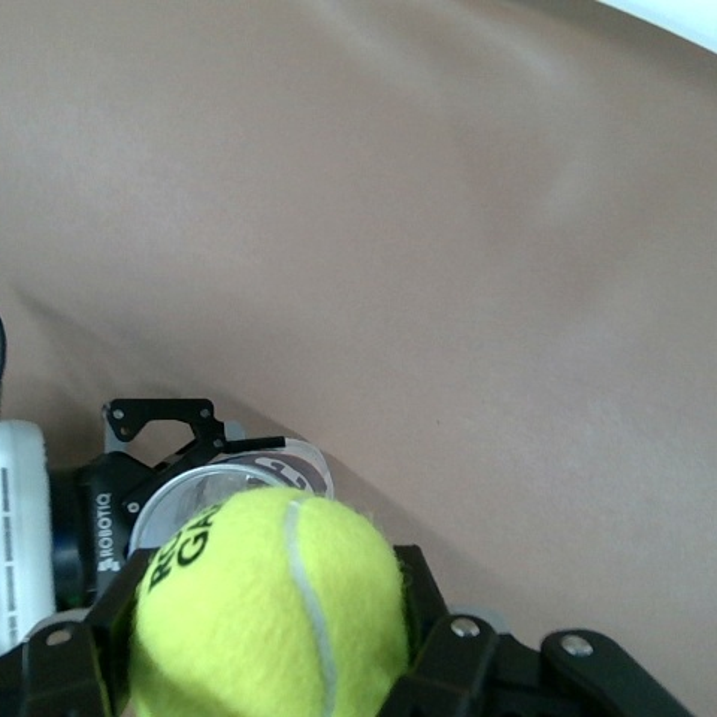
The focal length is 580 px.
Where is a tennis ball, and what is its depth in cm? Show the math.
Pixel: (271, 604)
Edge pixels: (138, 601), (402, 601)
Apparent size = 402 − 138 = 264 px
True size ≈ 5.9 cm
Depth = focal length × true size / apparent size = 580 × 5.9 / 264 = 13.0 cm
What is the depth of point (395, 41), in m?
0.442
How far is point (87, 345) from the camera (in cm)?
46.5
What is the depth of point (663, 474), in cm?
40.6
